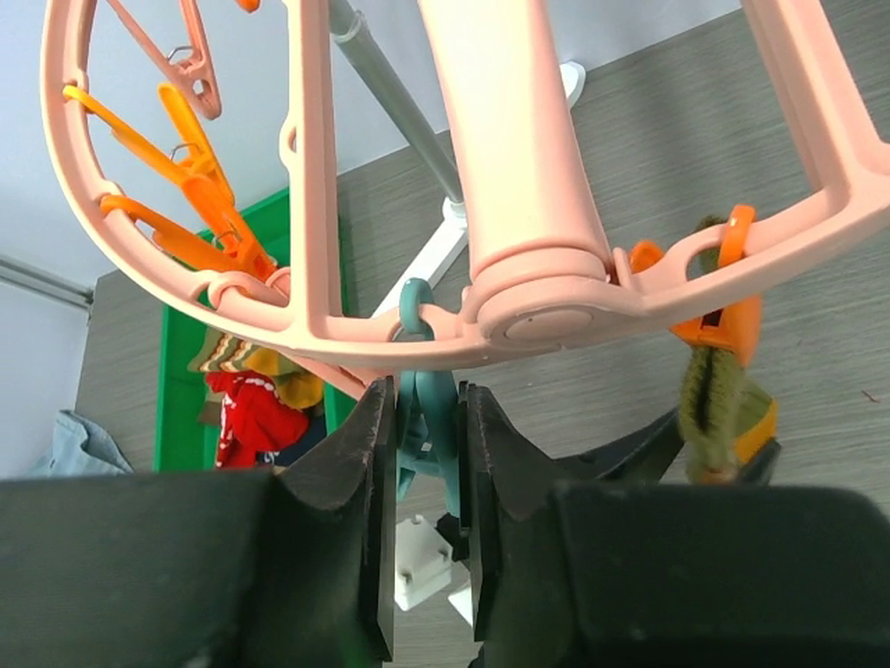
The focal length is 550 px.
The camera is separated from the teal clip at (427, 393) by 128 millimetres.
